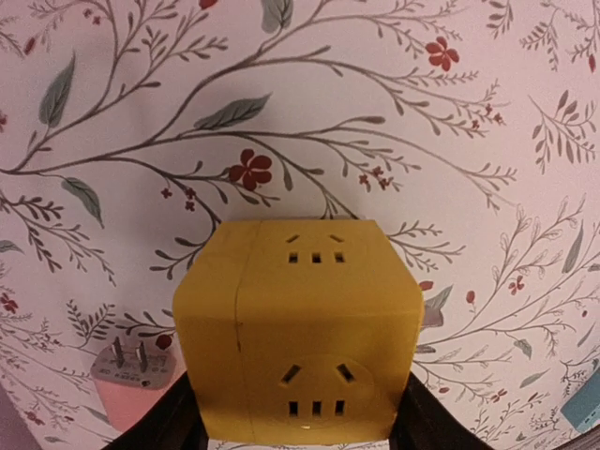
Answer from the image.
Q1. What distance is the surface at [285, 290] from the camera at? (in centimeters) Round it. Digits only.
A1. 7

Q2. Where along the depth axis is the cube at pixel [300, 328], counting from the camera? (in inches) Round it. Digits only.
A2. 3

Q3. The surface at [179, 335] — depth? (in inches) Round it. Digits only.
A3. 3

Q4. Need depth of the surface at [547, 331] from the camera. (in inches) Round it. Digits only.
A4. 6

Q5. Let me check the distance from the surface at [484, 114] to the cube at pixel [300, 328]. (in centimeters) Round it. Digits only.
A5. 12

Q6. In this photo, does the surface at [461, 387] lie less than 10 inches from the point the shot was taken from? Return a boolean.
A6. True

